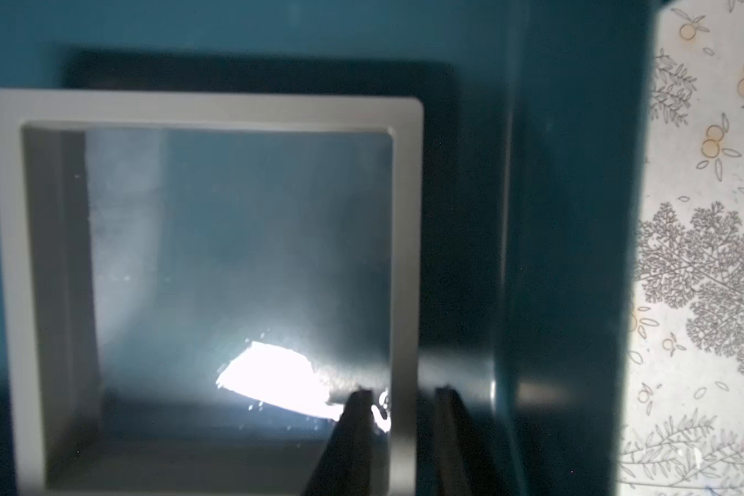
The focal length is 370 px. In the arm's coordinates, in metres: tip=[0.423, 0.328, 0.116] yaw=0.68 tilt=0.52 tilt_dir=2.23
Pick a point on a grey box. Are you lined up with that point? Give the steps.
Grey box: pixel (206, 111)
Going straight down, the gripper lands at: (404, 407)
Gap right in the image: about -0.045 m
Gap up in the image: about 0.067 m
Image right, in the arm's axes = (cos(yaw), sin(yaw)) = (cos(0.68), sin(0.68)) = (0.778, 0.629)
Image up, in the arm's axes = (-sin(yaw), cos(yaw)) = (-0.629, 0.778)
Move = gap right * image right + gap up * image up = -0.045 * (0.778, 0.629) + 0.067 * (-0.629, 0.778) = (-0.077, 0.024) m
Goal = tip + move = (0.423, 0.328) + (-0.077, 0.024) = (0.346, 0.352) m
Length of the move = sqrt((-0.077)^2 + 0.024^2) = 0.081 m
Lined up (within 0.02 m)? 0.081 >= 0.02, so no
